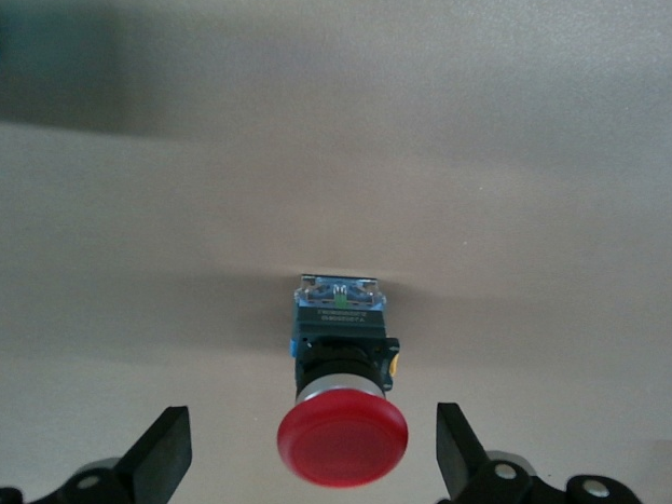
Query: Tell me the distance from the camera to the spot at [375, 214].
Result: about 6.7 inches
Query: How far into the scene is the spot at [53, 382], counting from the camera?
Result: about 8.2 inches
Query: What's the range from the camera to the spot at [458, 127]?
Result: about 6.1 inches
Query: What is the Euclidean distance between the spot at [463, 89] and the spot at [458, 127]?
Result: about 0.5 inches
